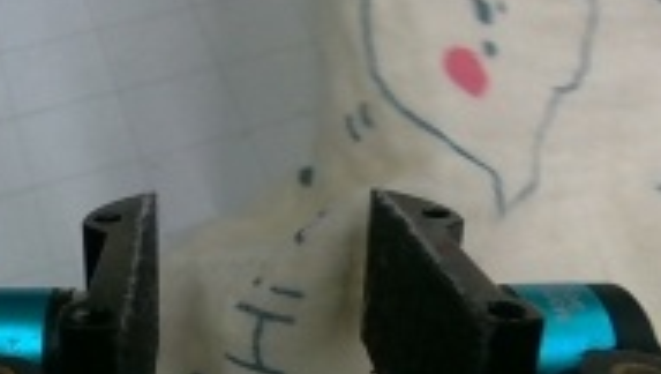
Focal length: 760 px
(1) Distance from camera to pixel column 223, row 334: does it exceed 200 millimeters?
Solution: No.
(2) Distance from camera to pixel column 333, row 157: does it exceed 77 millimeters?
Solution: Yes.
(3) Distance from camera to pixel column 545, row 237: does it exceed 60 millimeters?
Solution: Yes.
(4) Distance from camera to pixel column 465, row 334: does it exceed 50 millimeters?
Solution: Yes.
